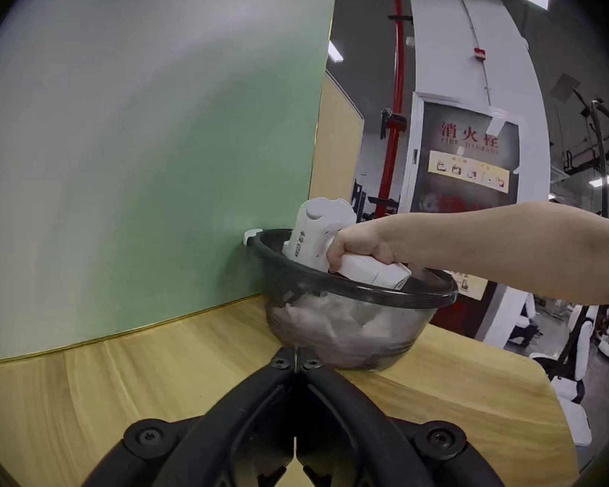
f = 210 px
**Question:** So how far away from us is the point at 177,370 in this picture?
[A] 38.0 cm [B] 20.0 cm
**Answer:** [B]

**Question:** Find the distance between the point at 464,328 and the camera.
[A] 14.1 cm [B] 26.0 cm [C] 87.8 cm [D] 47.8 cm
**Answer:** [C]

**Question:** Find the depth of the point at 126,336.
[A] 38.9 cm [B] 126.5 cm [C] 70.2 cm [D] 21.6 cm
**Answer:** [D]

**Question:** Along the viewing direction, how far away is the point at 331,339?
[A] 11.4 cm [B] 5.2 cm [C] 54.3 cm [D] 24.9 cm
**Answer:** [D]

